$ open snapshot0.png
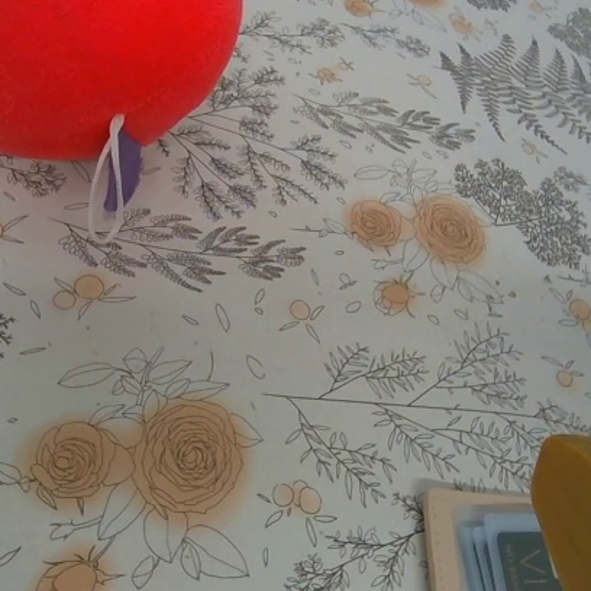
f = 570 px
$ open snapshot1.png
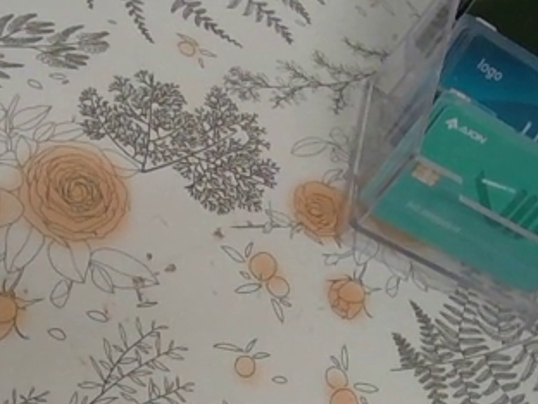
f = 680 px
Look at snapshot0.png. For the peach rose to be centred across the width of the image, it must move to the right.
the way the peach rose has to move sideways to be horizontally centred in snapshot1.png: right.
